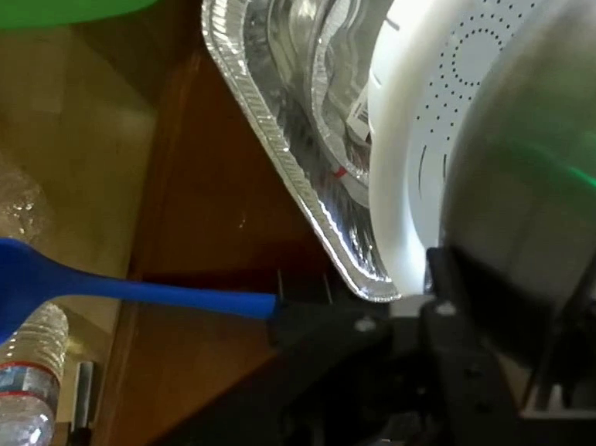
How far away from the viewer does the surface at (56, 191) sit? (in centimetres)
Approx. 54 centimetres
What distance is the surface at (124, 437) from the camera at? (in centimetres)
Approx. 50 centimetres
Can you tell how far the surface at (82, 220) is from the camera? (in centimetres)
Approx. 56 centimetres
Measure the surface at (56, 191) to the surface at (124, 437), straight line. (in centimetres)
Approx. 23 centimetres
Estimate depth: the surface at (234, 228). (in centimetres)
Approx. 44 centimetres
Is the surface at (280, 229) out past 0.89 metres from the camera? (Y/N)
N
